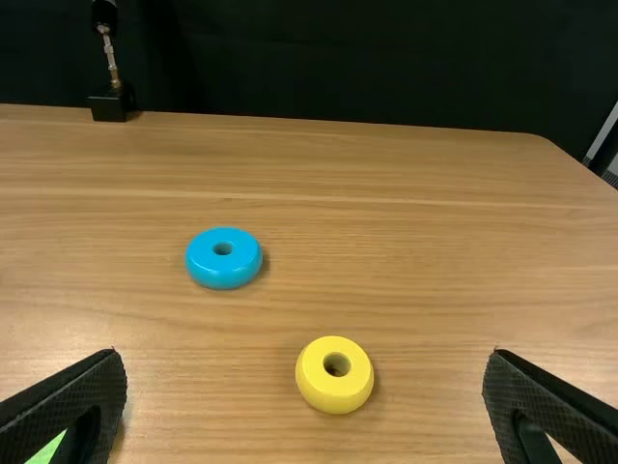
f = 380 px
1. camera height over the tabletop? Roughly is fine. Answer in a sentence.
The lens's height over the tabletop is 23 cm.
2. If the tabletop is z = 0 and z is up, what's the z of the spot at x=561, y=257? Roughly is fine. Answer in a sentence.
The spot at x=561, y=257 is 0 cm above the tabletop.
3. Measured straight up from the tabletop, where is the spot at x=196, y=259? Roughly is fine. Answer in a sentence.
Relative to the tabletop, the height of the spot at x=196, y=259 is 2 cm.
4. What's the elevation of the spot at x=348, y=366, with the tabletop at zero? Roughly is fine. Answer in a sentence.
Measured up from the tabletop, the spot at x=348, y=366 is at 2 cm.
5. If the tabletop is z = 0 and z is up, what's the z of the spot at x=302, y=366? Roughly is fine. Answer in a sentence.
Measured up from the tabletop, the spot at x=302, y=366 is at 2 cm.
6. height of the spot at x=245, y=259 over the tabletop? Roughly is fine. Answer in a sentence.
The spot at x=245, y=259 is 2 cm above the tabletop.
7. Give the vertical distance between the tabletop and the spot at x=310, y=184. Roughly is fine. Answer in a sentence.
The spot at x=310, y=184 is 0 cm above the tabletop.
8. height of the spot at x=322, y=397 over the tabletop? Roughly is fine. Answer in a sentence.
Measured up from the tabletop, the spot at x=322, y=397 is at 2 cm.
